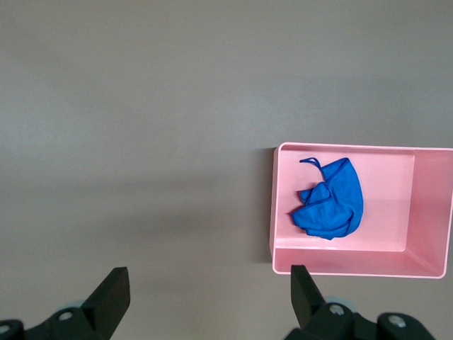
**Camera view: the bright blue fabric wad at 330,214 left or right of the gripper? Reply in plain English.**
For alignment with the bright blue fabric wad at 330,214, the direction of travel is right.

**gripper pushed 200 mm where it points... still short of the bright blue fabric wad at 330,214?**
Yes.

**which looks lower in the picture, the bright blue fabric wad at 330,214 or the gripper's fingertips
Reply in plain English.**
In the picture, the gripper's fingertips appear lower than the bright blue fabric wad at 330,214.

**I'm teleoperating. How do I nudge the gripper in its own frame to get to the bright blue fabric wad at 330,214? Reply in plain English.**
In gripper coordinates, the offset from the fingertips to the bright blue fabric wad at 330,214 is 221 mm right, 71 mm down and 377 mm forward.

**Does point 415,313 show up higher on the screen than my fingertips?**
No.

